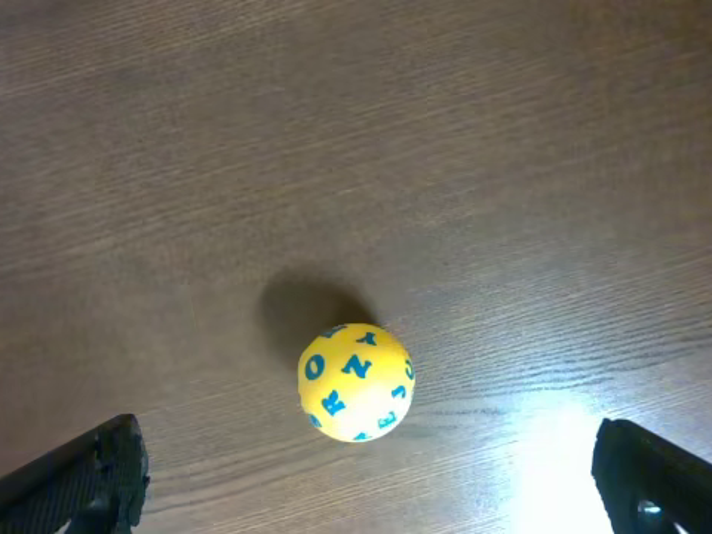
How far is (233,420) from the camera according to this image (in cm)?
31.2

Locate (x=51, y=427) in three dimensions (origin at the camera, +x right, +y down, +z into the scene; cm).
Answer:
(-19.1, 10.1, 30.9)

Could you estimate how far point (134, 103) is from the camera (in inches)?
11.25

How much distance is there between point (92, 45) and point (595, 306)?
34.7 cm

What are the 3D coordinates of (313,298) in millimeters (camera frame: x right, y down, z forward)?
(-26, 20, 303)

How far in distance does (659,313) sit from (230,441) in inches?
11.60

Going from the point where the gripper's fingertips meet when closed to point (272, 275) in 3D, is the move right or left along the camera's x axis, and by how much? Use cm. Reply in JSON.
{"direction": "left", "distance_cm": 5.5}

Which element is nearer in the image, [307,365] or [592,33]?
[307,365]

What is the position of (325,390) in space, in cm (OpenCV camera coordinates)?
(-1.5, 6.3, 24.7)

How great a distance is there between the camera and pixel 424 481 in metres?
0.321

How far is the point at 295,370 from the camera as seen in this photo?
0.308 meters

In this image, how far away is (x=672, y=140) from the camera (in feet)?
0.976

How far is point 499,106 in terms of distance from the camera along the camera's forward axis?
292 millimetres

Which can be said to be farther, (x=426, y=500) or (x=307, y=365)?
(x=426, y=500)

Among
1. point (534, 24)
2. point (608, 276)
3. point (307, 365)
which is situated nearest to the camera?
point (307, 365)

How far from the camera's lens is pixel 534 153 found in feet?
0.971

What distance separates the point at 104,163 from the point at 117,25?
0.260 ft

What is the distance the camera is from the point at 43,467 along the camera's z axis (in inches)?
2.77

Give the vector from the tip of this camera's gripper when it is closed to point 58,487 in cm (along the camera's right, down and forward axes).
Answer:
(-4.7, -0.3, -2.4)

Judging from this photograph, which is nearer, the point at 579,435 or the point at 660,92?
the point at 660,92

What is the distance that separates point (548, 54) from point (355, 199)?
0.487 feet

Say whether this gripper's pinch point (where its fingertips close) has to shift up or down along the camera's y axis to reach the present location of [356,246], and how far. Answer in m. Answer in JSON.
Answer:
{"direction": "up", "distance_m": 0.047}

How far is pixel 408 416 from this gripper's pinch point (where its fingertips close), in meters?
0.231

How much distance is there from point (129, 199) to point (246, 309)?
0.314 ft

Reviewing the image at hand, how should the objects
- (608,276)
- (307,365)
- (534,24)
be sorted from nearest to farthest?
1. (307,365)
2. (534,24)
3. (608,276)

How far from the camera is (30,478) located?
67mm

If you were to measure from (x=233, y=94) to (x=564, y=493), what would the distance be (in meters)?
0.340
